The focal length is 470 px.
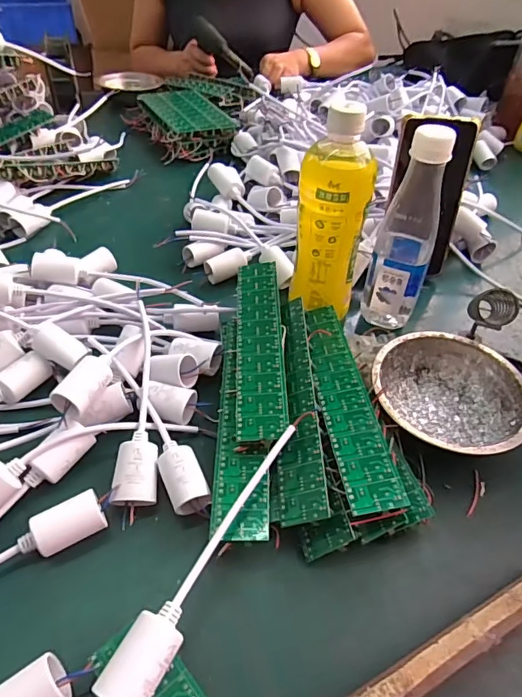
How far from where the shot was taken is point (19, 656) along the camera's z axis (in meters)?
0.279

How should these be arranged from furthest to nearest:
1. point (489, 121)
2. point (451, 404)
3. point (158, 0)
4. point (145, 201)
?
point (158, 0), point (489, 121), point (145, 201), point (451, 404)

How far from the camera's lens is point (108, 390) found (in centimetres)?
37.7

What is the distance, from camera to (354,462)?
1.099ft

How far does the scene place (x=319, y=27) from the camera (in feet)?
3.608

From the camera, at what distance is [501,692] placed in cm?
27.3

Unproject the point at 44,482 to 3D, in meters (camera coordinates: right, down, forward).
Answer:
(-0.160, 0.099, 0.349)

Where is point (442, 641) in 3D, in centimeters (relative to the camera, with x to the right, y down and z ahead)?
(10.5, 17.0, 27.4)

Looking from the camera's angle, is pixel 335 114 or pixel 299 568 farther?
pixel 335 114

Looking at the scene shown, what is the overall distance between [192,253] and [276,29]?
33.49 inches

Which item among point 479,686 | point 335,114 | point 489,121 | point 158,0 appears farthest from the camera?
point 158,0

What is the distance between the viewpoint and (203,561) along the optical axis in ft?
0.950

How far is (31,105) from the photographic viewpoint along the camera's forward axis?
0.636 meters

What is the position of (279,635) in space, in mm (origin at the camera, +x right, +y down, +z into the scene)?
(11, 178, 291)

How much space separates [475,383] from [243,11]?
1055mm

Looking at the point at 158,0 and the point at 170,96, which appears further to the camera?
the point at 158,0

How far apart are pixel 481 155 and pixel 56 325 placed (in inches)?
27.34

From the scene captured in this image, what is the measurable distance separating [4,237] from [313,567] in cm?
51.3

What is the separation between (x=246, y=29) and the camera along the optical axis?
1.099m

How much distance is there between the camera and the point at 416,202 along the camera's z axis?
1.352ft

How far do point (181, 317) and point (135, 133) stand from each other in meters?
0.516

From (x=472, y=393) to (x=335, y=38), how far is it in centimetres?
101.6
